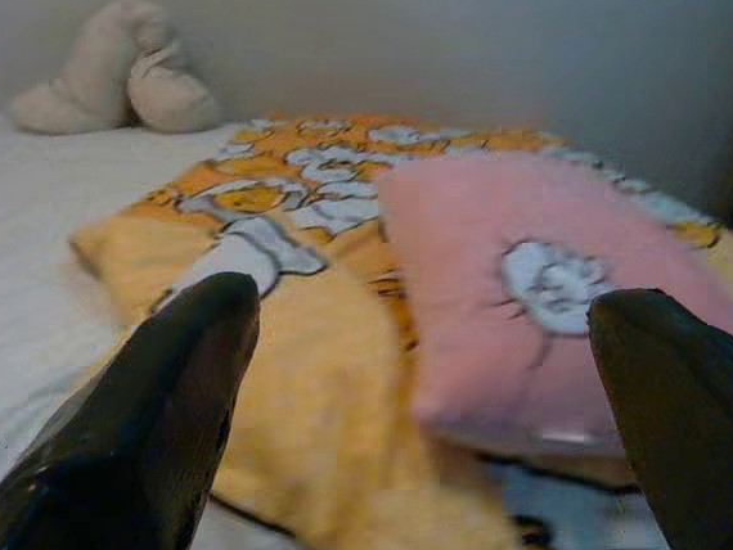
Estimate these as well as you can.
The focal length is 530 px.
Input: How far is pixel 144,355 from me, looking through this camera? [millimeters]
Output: Roughly 71 mm.
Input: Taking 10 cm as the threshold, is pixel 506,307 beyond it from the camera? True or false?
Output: True.
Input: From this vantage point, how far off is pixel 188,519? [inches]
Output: Roughly 2.9 in.
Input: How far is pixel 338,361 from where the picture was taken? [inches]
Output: Roughly 13.8 in.
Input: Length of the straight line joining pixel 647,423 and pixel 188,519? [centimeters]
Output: Roughly 7.0 cm.
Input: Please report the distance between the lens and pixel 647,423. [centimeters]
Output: Roughly 8.1 cm.
